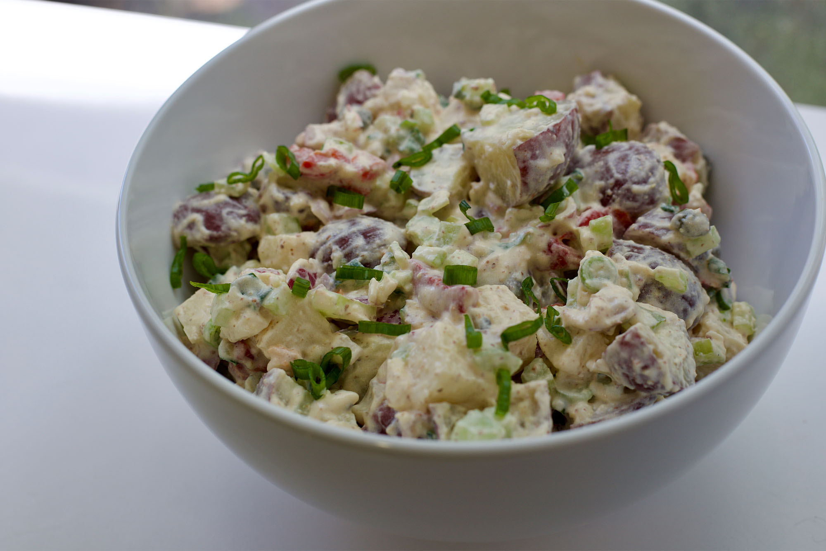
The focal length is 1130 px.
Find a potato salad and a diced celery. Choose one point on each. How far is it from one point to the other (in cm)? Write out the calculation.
Potato salad: pixel (463, 262), depth ~ 29.2 cm
Diced celery: pixel (340, 306), depth ~ 28.5 cm
Offset across the image ~ 3.3 cm
Depth offset = 29.2 - 28.5 = 0.7 cm
Total distance = sqrt(offset across the image**2 + depth offset**2) = sqrt(3.3**2 + 0.7**2) = 3.4 cm
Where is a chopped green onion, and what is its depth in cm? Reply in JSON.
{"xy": [177, 264], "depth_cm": 32.0}
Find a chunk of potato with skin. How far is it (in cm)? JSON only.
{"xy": [437, 370], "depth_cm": 25.7}
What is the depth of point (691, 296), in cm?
29.1
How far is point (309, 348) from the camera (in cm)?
28.5
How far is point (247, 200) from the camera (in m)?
0.33
